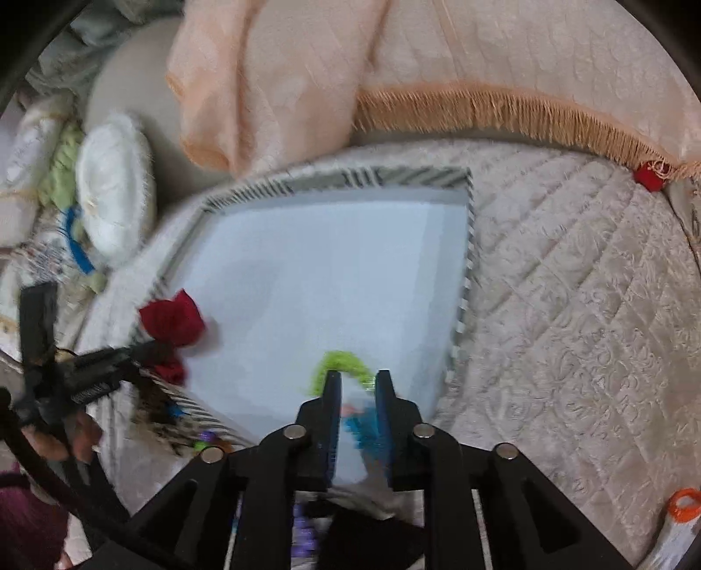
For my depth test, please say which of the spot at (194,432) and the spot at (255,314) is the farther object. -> The spot at (255,314).
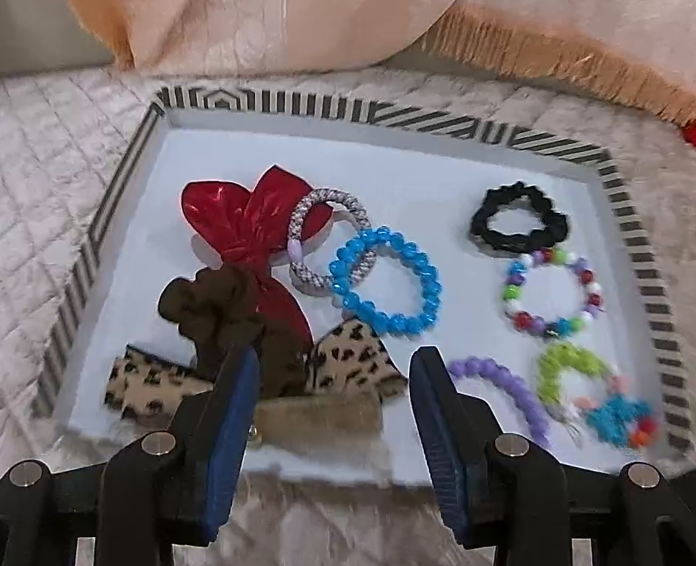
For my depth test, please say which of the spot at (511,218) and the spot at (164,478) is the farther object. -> The spot at (511,218).
